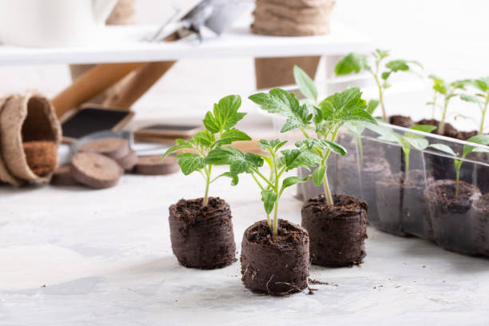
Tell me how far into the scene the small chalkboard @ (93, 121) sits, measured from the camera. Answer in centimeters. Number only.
83.2
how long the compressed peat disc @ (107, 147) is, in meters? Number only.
0.039
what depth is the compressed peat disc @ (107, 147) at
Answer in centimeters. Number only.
75.4
